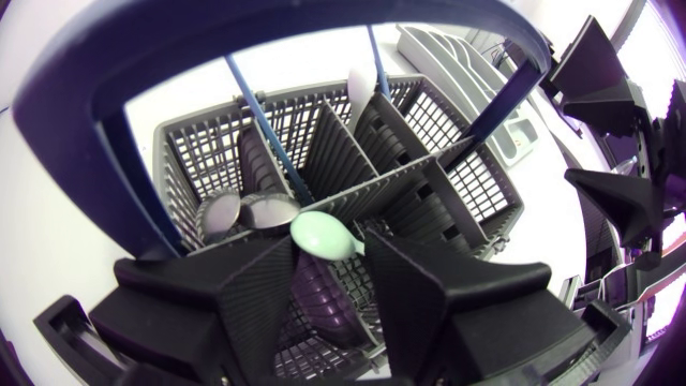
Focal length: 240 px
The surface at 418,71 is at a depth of 0.445 metres.
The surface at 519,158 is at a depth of 0.347 metres.
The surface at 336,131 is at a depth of 0.173 metres.
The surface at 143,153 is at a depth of 0.210 metres.
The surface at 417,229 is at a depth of 0.190 metres.
